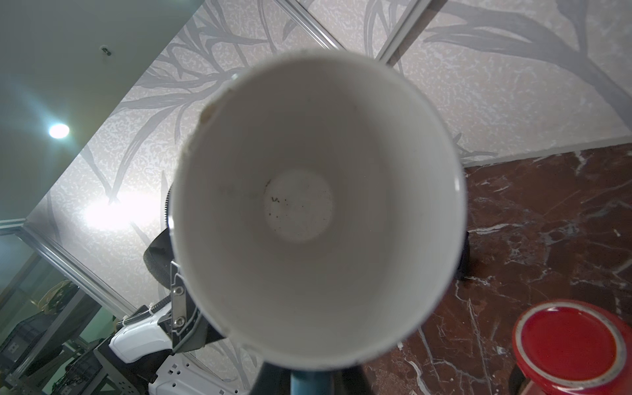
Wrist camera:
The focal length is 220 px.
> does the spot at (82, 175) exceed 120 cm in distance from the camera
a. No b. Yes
a
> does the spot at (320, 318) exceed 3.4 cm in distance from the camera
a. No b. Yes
b
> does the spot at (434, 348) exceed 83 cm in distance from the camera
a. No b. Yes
a
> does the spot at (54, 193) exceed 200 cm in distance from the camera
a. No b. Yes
a
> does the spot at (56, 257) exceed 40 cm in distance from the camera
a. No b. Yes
b
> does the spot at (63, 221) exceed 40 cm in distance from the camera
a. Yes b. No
a
